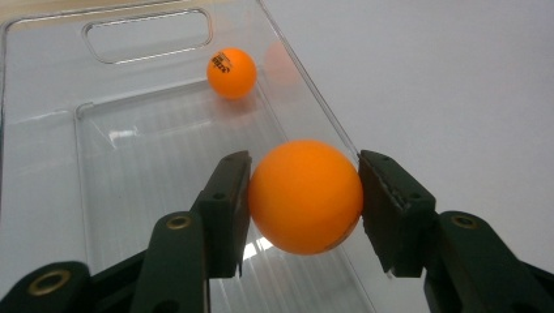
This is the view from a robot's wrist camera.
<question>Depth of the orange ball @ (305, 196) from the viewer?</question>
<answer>It's roughly 8.4 cm from the lens.</answer>
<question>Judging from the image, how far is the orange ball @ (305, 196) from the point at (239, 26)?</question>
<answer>It's about 26.8 cm.</answer>
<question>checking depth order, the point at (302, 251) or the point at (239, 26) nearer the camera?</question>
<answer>The point at (302, 251) is nearer the lens.</answer>
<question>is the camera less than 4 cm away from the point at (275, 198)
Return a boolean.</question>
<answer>false</answer>
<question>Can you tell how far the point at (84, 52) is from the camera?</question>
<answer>It's 26.1 cm away.</answer>
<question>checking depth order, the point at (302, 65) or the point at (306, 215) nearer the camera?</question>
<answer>The point at (306, 215) is the nearer one.</answer>
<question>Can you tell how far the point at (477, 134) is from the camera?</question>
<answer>25.9 cm.</answer>
